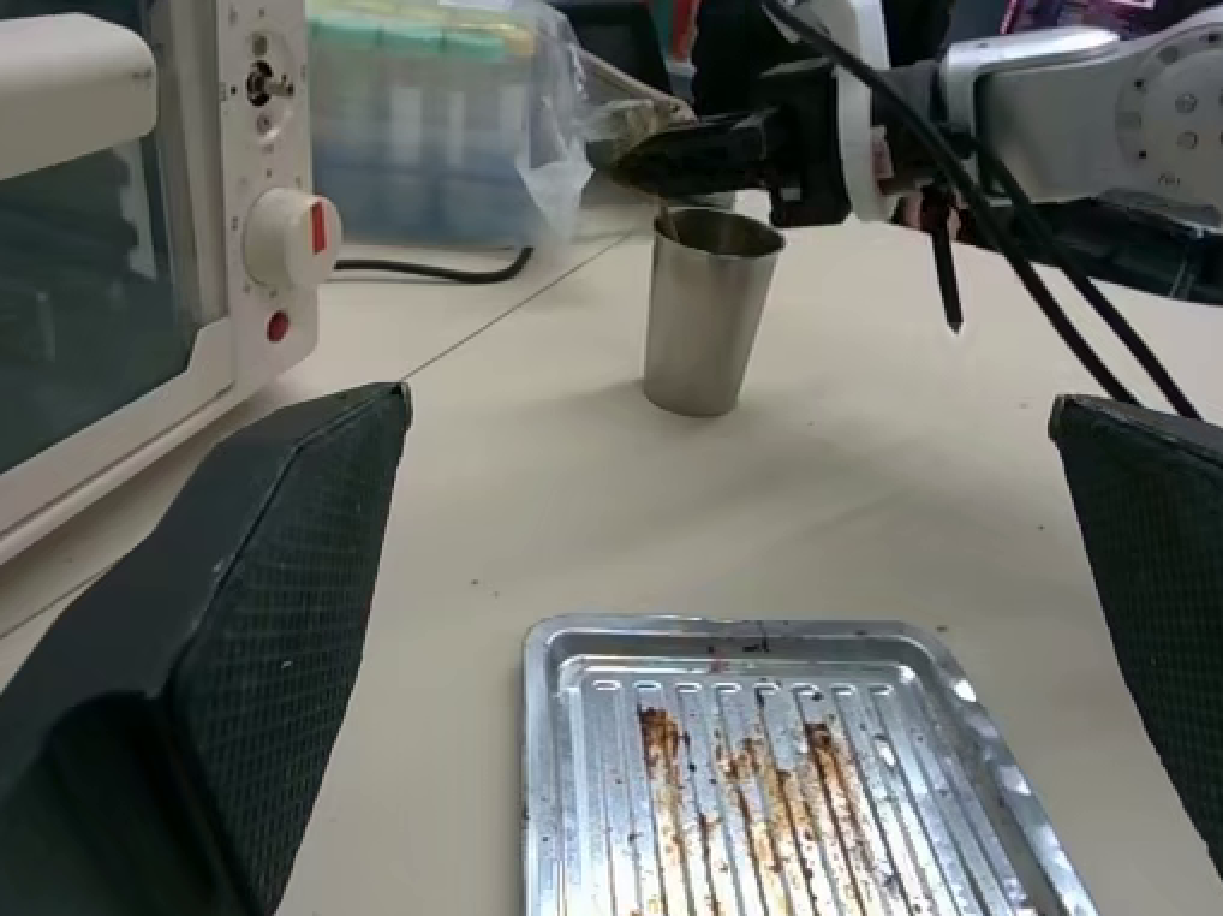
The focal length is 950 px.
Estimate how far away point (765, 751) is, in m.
0.277
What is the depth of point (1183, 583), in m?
0.078
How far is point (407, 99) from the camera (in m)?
0.563
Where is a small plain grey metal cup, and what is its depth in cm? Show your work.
Pixel: (705, 311)
Endpoints: (669, 409), (725, 212)
Apparent size = sqrt((725 - 669)**2 + (409 - 212)**2) = 205 px
Actual size ~ 9.6 cm
Depth = focal length * actual size / apparent size = 950 * 9.6 / 205 = 44.5 cm
